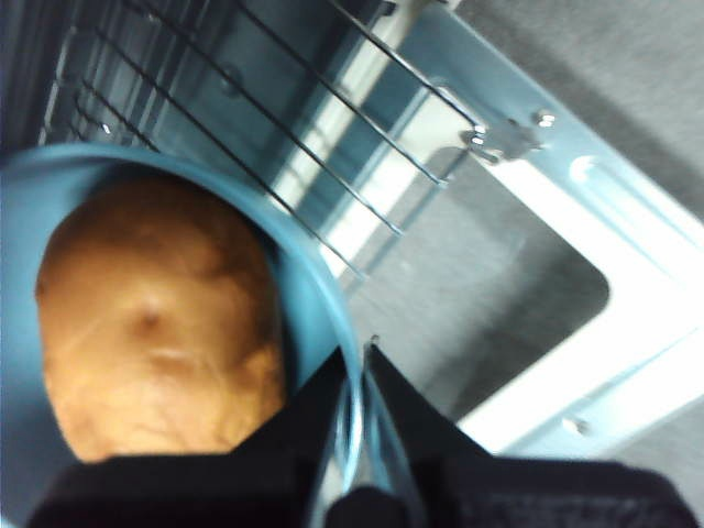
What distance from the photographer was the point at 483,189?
0.239m

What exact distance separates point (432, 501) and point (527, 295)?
19.7 cm

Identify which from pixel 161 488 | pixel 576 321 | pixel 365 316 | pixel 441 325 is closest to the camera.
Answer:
pixel 161 488

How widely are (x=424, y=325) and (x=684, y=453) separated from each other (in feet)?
0.450

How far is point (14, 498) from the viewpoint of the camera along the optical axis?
148 millimetres

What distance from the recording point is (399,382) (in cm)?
10.8

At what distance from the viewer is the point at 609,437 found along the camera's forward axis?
0.199 metres

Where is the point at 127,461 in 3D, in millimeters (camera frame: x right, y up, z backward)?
(-27, -23, -57)

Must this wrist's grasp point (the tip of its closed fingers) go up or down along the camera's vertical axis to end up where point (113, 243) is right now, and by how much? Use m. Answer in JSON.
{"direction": "up", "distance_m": 0.031}

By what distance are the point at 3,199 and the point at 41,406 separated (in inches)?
2.80

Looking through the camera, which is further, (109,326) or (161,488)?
(109,326)

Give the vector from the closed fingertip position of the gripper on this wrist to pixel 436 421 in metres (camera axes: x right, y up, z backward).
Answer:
(0.014, -0.003, 0.043)

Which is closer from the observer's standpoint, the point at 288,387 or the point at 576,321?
the point at 288,387

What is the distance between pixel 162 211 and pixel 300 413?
7.5cm

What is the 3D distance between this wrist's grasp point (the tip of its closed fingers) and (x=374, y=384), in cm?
2.8

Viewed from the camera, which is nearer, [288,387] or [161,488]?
[161,488]

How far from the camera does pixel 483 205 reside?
0.241 m

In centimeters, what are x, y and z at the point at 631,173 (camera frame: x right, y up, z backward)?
(9.2, 3.0, -16.9)

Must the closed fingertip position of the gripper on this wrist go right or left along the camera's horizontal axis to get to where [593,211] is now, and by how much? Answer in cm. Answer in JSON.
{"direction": "right", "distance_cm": 8.3}

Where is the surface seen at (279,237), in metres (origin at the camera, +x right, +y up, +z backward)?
(-0.018, 0.006, -0.111)

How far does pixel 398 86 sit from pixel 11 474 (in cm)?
19.0

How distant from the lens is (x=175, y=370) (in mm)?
125

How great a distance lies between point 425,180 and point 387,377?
0.159 metres

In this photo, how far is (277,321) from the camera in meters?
0.156

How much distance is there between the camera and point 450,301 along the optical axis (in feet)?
0.873

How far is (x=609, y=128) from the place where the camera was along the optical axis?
20.7 centimetres

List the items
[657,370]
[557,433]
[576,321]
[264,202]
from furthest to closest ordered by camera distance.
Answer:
[576,321], [557,433], [657,370], [264,202]
